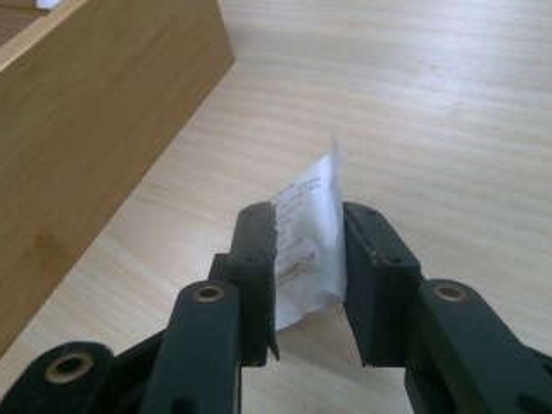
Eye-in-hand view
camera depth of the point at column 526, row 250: 13.0 centimetres
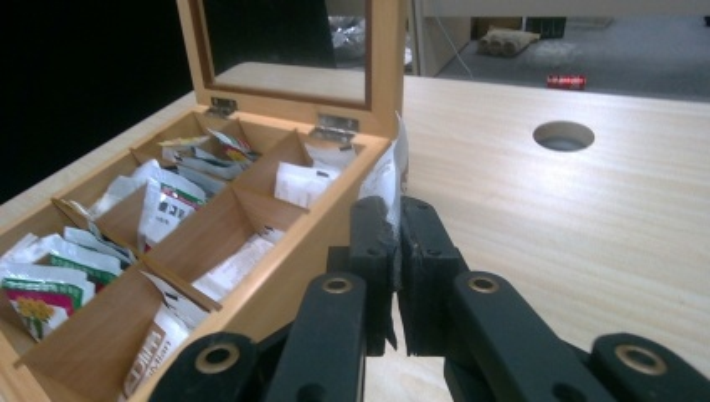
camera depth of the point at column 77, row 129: 72.5 centimetres
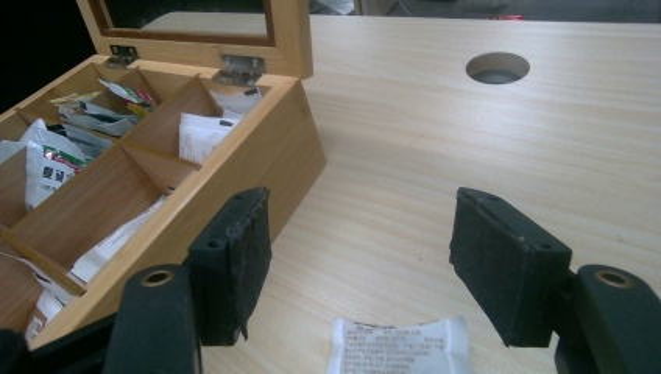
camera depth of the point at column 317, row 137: 23.4 centimetres
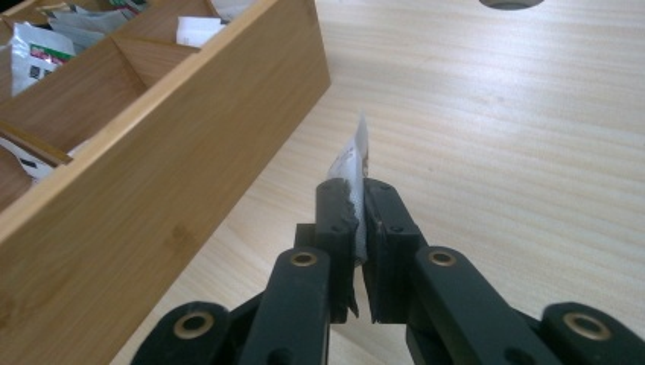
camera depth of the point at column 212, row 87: 14.9 centimetres
